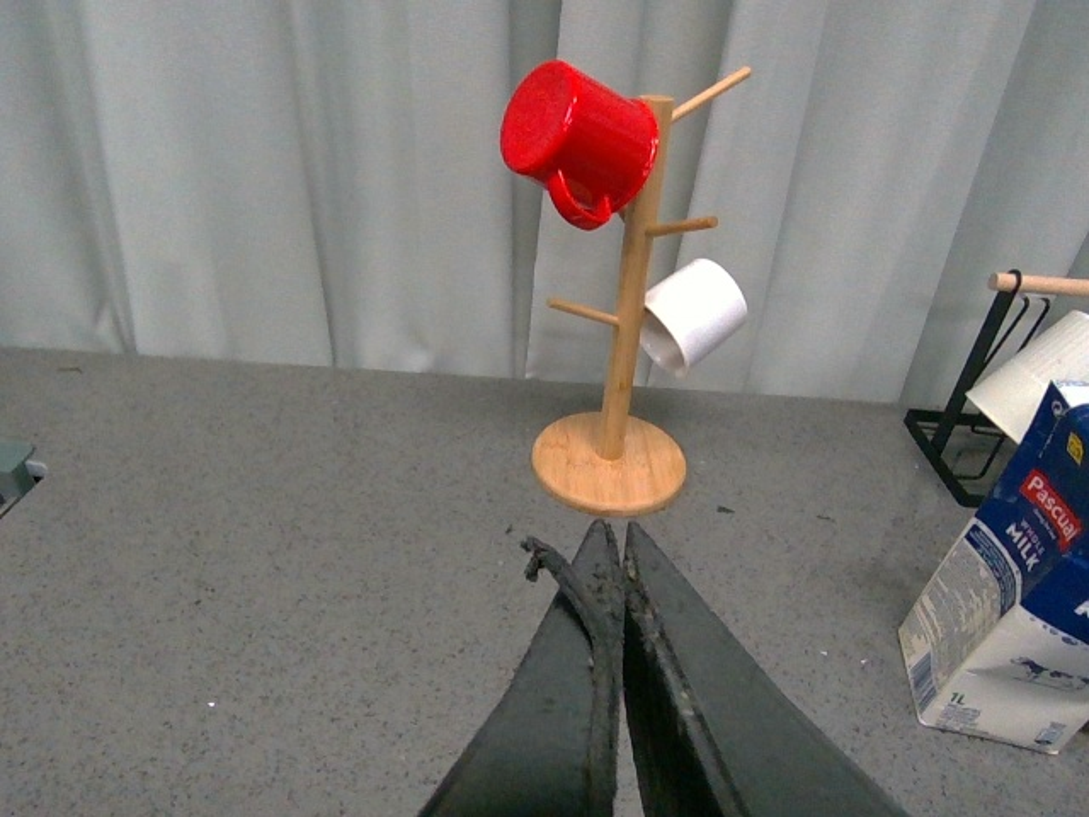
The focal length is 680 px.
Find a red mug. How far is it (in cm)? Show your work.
Pixel: (572, 135)
Opposite edges: (505, 110), (644, 182)
Apparent size = sqrt((644 - 505)^2 + (182 - 110)^2) = 157 px
True size: about 9.3 cm
Distance = focal length * true size / apparent size = 680 * 9.3 / 157 = 40.3 cm
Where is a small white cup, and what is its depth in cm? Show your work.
Pixel: (698, 307)
Opposite edges: (645, 352), (731, 276)
Apparent size = sqrt((731 - 645)^2 + (352 - 276)^2) = 115 px
True size: about 9.0 cm
Distance = focal length * true size / apparent size = 680 * 9.0 / 115 = 53.2 cm
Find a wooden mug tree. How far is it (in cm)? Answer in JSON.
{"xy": [606, 463], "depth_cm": 56.2}
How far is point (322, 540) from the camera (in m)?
0.48
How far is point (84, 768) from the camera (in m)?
0.34
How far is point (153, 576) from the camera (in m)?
0.45
